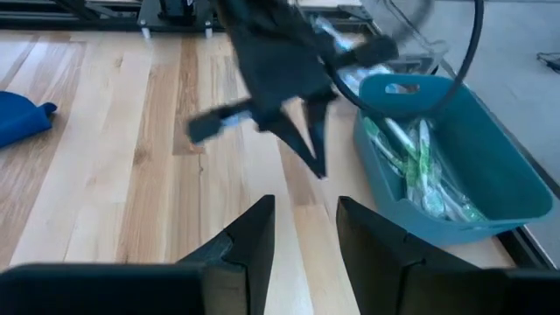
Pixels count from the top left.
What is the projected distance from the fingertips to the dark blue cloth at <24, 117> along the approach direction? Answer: Depth-wise, along the approach, the dark blue cloth at <24, 117> lies in front of the fingers by 218 millimeters.
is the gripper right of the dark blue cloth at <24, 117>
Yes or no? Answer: yes
